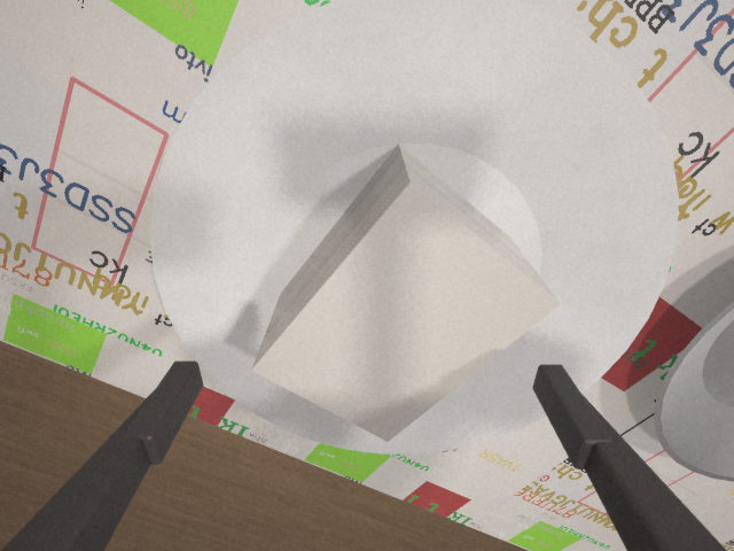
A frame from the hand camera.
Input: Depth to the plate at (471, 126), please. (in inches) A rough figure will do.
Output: 5in
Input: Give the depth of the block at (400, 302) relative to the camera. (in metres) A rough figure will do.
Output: 0.11m
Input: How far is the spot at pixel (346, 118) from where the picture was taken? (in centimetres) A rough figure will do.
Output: 13cm
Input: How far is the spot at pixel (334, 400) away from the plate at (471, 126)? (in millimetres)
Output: 104mm
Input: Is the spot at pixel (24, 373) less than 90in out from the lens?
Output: Yep
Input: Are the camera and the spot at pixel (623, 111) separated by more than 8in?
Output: Nope
